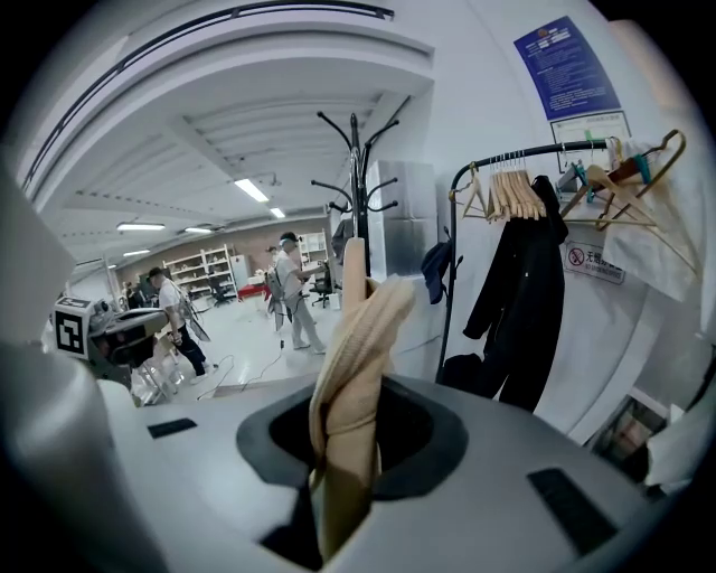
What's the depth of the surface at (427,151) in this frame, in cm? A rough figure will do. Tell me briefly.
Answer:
Along the camera's viewing axis, the surface at (427,151) is 94 centimetres out.
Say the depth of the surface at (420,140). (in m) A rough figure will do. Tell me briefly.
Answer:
From the lens, the surface at (420,140) is about 0.97 metres away.
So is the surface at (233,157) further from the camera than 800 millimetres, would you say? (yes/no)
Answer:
yes
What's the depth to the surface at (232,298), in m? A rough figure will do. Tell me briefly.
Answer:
From where the picture was taken, the surface at (232,298) is about 4.84 metres away.
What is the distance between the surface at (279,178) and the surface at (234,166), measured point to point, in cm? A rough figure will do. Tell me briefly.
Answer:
Measured point to point, the surface at (279,178) and the surface at (234,166) are 100 centimetres apart.
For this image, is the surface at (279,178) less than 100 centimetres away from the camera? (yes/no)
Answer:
no
